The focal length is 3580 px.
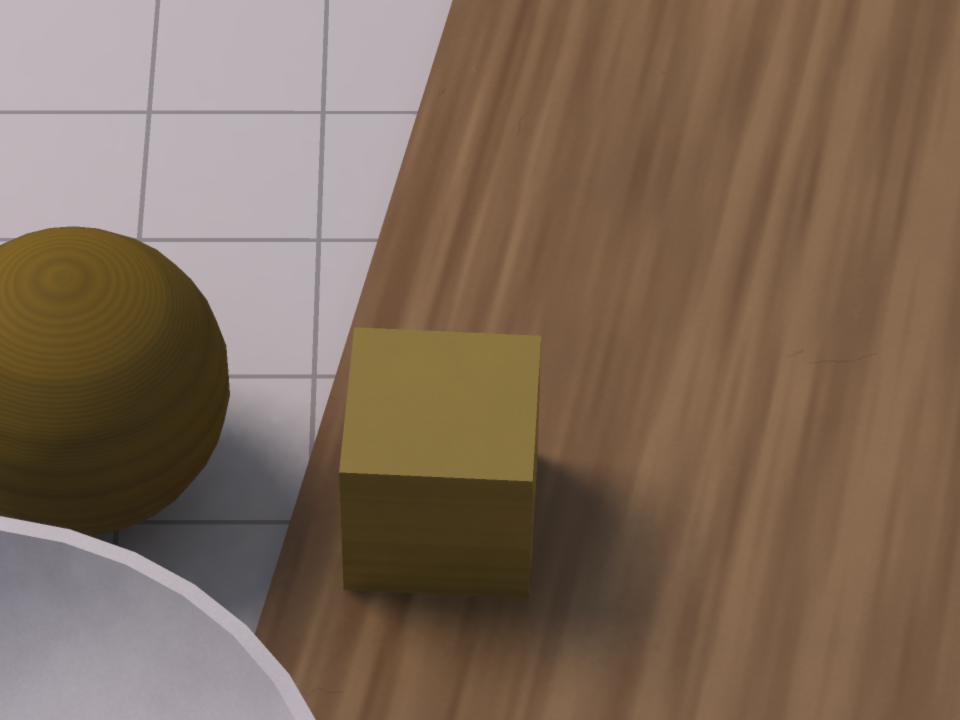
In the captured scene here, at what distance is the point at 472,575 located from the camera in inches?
25.61

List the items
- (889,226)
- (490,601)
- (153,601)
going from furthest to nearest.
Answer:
1. (889,226)
2. (490,601)
3. (153,601)

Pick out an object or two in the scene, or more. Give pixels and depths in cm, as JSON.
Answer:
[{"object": "ball", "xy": [103, 380], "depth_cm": 62.7}]

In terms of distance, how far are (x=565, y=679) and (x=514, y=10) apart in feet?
0.570

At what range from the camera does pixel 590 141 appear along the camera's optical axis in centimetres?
73.1

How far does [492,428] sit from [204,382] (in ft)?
0.172

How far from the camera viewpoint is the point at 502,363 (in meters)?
0.647

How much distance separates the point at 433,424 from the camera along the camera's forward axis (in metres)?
0.637

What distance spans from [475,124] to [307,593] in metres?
0.125

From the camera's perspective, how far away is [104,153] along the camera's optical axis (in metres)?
0.732

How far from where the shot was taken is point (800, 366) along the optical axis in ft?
2.270

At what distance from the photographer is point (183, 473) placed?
64.4 cm

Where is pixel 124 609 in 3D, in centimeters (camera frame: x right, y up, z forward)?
(-6.1, -4.3, 61.5)

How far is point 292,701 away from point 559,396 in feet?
0.381

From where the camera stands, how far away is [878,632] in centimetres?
65.0

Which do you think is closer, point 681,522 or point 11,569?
point 11,569

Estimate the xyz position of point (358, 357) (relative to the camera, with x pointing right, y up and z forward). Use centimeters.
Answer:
(-2.2, 0.0, 64.8)
